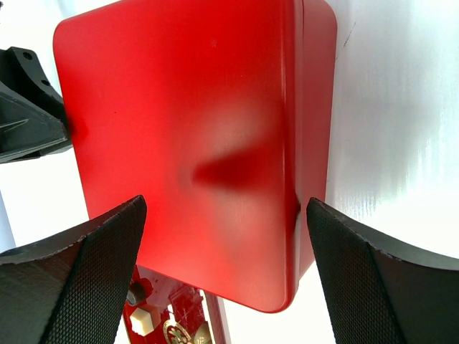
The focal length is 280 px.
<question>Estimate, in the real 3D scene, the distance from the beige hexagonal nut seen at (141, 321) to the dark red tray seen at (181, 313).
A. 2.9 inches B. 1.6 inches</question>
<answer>A. 2.9 inches</answer>
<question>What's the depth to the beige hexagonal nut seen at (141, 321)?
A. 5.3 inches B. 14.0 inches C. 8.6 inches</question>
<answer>B. 14.0 inches</answer>
